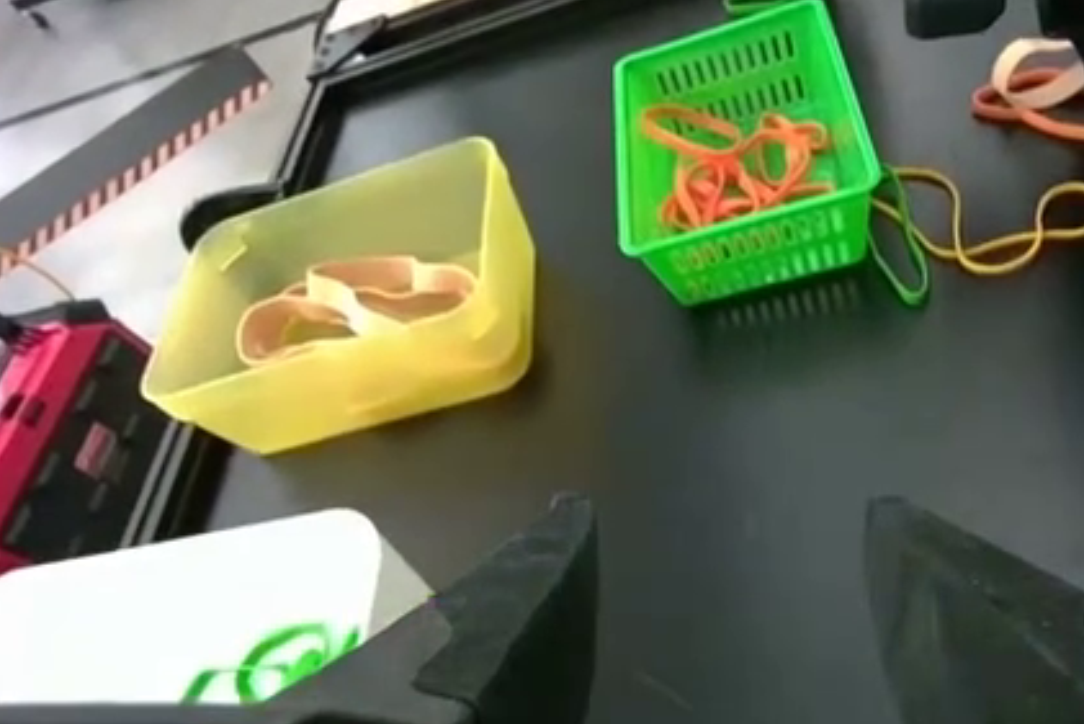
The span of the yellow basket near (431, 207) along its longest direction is 20.1 centimeters.
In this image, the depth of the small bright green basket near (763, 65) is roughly 45.1 centimeters.
